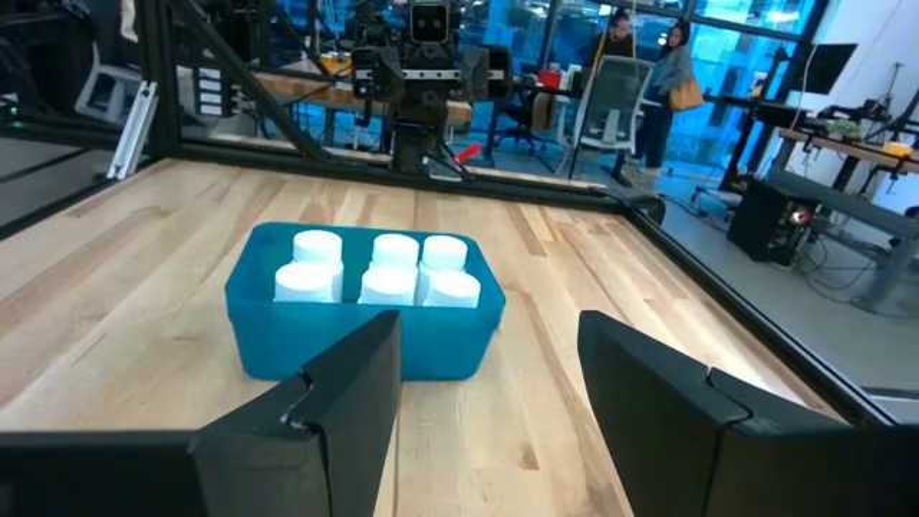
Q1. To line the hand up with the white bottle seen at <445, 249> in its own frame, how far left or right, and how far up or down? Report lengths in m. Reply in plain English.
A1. In the tool frame, pointing the fingers straight at the white bottle seen at <445, 249> calls for a shift of 0.021 m to the left and 0.071 m down.

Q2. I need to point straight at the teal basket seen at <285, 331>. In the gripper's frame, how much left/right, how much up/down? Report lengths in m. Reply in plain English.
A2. The in-plane displacement from the gripper axis to the teal basket seen at <285, 331> amounts to 0.117 m to the left and 0.088 m down.

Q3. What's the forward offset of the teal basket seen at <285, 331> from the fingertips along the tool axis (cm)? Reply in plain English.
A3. The forward distance from the fingertips along the approach axis to the teal basket seen at <285, 331> is 15.6 cm.

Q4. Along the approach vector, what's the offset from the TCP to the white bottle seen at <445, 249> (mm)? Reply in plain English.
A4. The white bottle seen at <445, 249> lies ahead of the gripper tips, along the gripper axis, by 259 mm.

